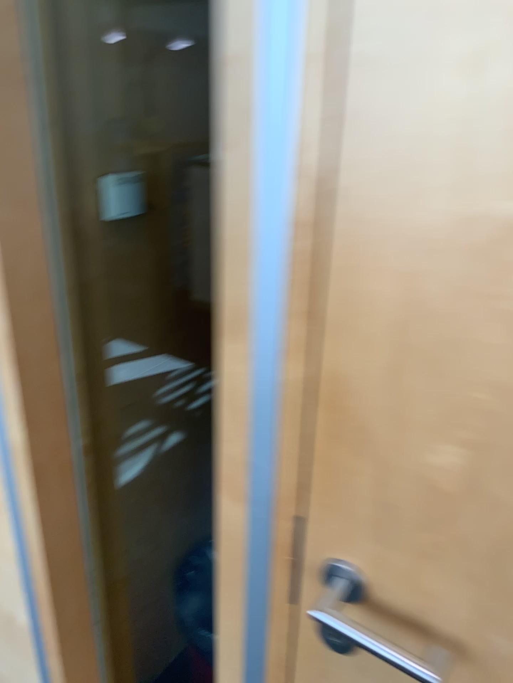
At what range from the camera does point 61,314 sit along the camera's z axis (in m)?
0.95

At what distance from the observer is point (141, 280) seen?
1.22 m

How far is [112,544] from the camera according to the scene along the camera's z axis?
133cm

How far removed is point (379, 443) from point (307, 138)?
1.00 ft

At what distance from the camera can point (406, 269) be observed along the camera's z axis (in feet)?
1.64

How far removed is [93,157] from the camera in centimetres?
101

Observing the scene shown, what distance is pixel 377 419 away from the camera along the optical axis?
1.86 feet

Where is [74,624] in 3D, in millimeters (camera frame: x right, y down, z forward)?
(-392, 630, 1228)

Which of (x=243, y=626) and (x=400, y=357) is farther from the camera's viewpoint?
(x=243, y=626)

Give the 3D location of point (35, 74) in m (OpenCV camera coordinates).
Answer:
(-0.32, -0.38, 0.83)

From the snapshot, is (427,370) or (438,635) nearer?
(427,370)

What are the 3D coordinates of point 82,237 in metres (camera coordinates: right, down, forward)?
(-0.31, -0.17, 1.00)

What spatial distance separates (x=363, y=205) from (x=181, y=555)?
1.39 meters

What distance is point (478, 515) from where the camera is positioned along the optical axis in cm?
53

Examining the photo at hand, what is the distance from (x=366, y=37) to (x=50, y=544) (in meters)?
1.06

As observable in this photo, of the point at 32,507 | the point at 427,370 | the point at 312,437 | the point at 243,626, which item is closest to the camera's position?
the point at 427,370

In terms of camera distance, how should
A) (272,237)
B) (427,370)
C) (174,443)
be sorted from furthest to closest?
(174,443) → (272,237) → (427,370)

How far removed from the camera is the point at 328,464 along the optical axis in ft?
2.03

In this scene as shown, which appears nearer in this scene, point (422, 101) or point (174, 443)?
point (422, 101)

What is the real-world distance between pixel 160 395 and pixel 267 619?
1.74 ft

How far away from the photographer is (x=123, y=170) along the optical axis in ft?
3.49

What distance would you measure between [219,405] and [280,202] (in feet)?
0.99

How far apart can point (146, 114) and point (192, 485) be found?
0.98m
